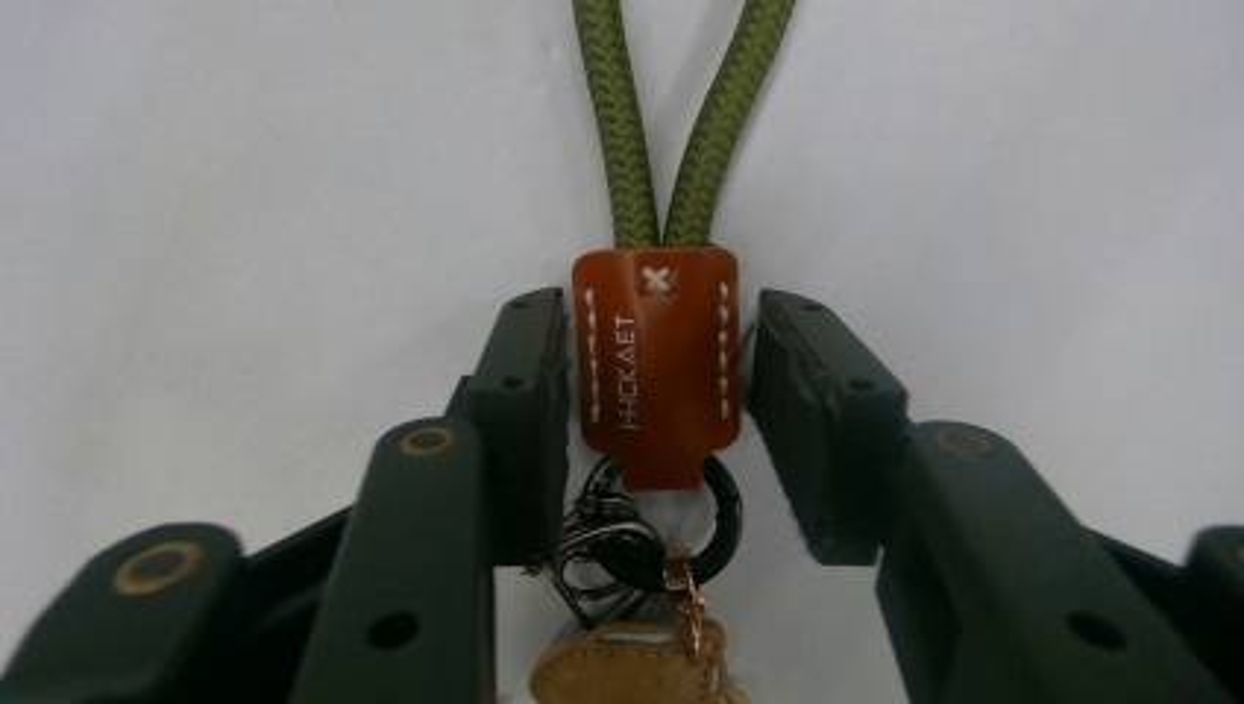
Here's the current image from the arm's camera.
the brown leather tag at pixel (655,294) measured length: 39 millimetres
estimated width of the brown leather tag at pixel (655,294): 23 millimetres
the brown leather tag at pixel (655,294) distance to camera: 94 millimetres
